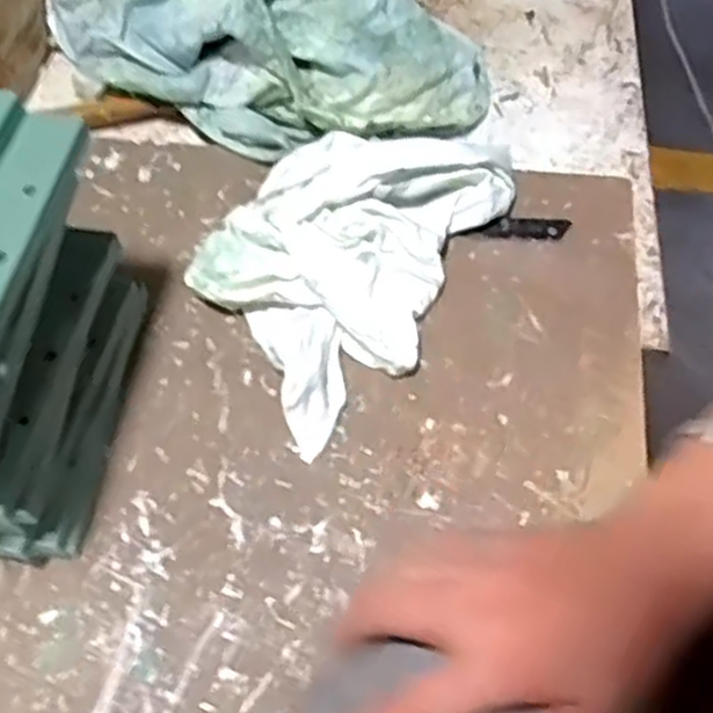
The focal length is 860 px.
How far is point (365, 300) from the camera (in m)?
0.465
